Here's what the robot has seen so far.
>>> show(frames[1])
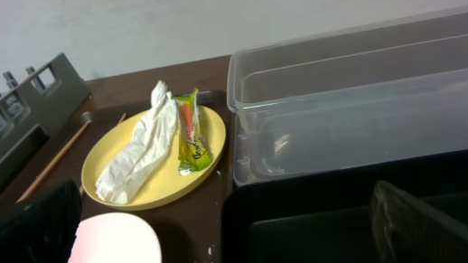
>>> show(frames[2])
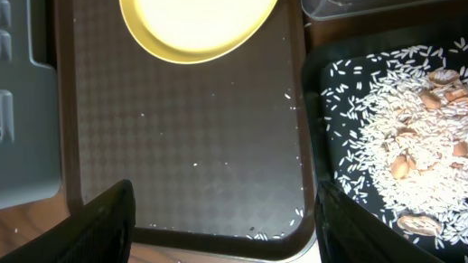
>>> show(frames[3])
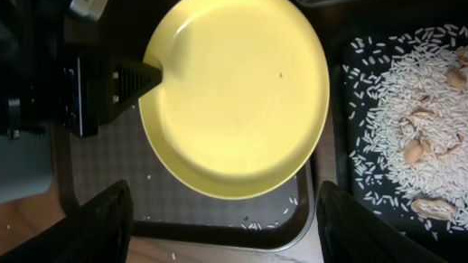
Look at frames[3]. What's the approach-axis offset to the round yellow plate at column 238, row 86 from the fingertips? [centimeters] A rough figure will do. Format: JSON {"result_cm": 18}
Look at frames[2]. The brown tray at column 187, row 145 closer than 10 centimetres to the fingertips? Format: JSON {"result": false}
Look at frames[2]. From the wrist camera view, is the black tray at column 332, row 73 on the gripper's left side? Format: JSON {"result": false}
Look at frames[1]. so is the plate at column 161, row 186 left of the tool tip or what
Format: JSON {"result": true}
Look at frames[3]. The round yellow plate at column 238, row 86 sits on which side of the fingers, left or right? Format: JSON {"result": "right"}
